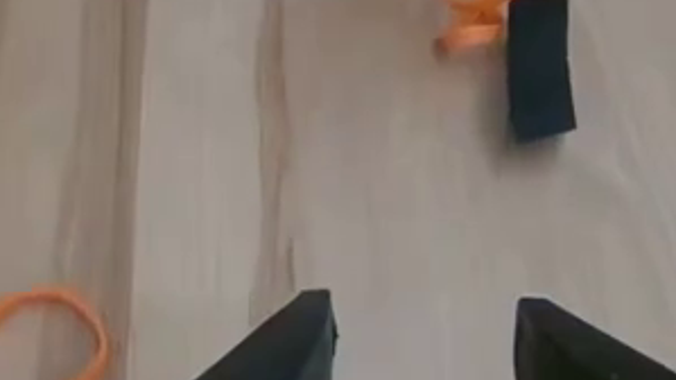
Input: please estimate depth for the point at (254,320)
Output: 21.3 centimeters
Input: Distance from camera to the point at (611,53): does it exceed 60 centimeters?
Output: no
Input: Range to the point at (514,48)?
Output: 24.0 centimeters
